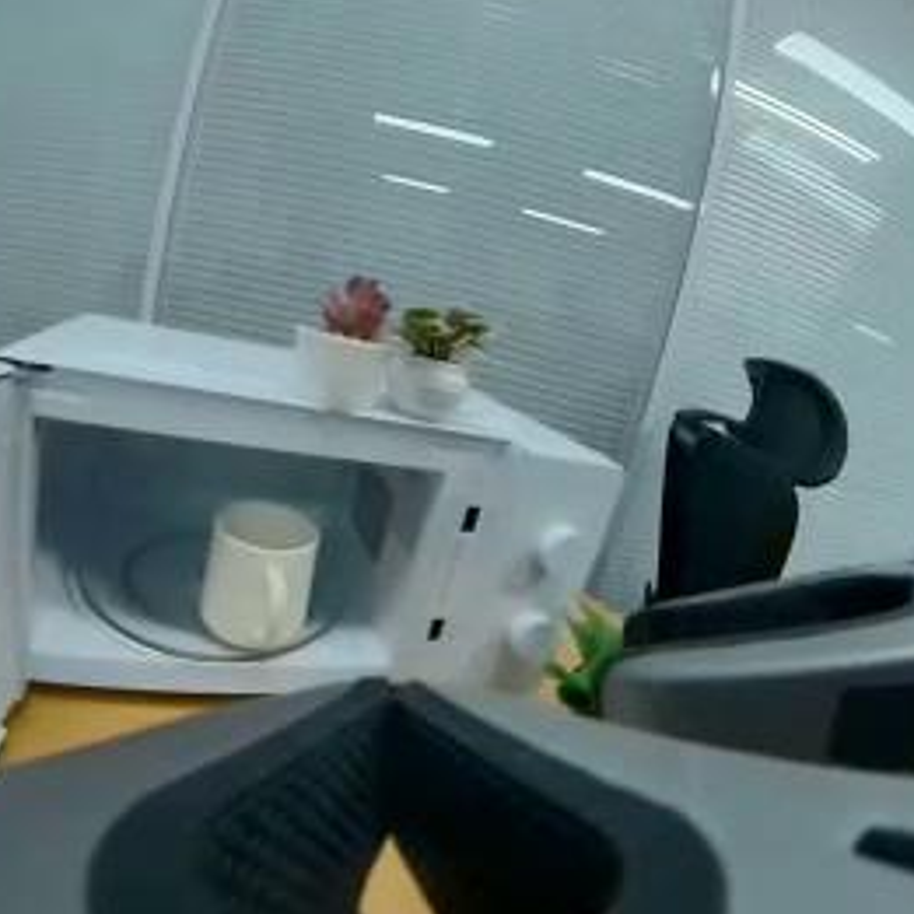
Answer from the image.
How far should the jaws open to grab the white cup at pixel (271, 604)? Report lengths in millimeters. The white cup at pixel (271, 604): about 75 millimeters.
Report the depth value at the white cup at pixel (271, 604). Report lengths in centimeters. It's 36.7 centimeters away.
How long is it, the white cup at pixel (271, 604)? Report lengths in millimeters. 112 millimeters, roughly.
